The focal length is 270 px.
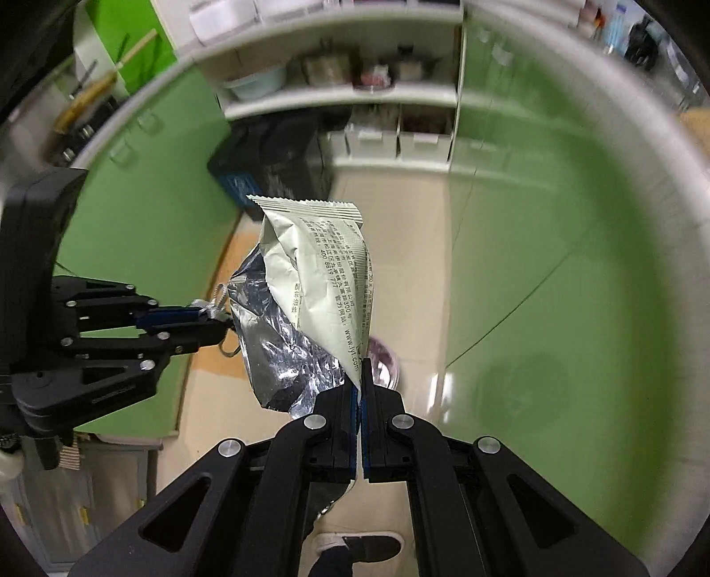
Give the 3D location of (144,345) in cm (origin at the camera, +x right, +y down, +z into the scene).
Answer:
(-11.1, 2.3, 11.0)

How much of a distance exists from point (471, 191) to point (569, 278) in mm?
515

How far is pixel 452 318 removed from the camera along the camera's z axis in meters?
0.767

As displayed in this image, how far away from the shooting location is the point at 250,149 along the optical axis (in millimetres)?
804

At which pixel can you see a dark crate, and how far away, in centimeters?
(275, 160), 77.3 centimeters

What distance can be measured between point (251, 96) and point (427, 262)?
992 millimetres

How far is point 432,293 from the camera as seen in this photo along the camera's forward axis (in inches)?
35.60

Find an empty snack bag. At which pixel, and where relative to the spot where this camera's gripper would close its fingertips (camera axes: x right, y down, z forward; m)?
(320, 289), offset (-0.014, -0.041, -0.037)

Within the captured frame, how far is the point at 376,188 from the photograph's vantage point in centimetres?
111.2

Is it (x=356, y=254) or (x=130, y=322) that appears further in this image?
(x=130, y=322)

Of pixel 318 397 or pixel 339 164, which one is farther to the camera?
pixel 339 164

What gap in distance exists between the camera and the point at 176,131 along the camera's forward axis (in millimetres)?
639

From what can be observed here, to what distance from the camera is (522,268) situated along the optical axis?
0.908 feet

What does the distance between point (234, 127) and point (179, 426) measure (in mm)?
1258

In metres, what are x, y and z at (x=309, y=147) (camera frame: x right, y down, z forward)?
(-0.162, -0.521, 0.808)

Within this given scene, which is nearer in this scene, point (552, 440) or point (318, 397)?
point (318, 397)

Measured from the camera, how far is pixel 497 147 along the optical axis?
353 millimetres

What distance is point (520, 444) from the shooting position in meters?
0.203

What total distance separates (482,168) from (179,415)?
50.19 inches
